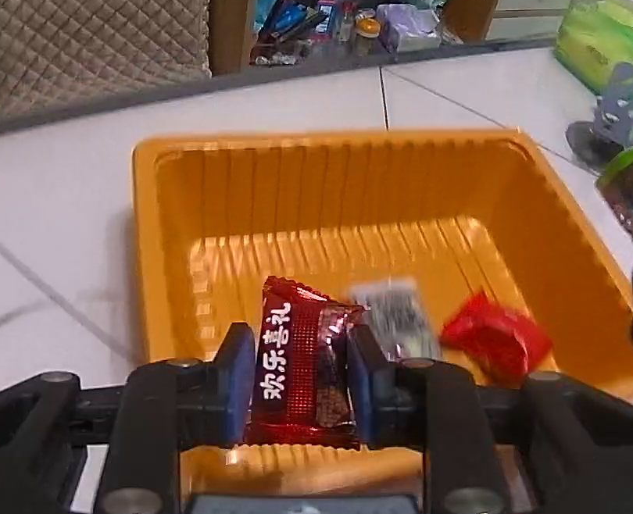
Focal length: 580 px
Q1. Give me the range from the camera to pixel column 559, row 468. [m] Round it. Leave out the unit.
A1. 0.07

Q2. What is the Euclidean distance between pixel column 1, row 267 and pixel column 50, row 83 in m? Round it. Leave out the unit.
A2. 0.77

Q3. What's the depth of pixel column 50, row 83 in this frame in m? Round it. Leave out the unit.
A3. 0.96

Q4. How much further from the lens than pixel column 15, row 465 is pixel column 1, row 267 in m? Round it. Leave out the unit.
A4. 0.26

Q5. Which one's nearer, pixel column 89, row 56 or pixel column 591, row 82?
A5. pixel column 591, row 82

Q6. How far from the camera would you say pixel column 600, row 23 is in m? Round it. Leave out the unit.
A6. 0.58

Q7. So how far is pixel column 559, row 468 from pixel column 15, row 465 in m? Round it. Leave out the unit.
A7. 0.07

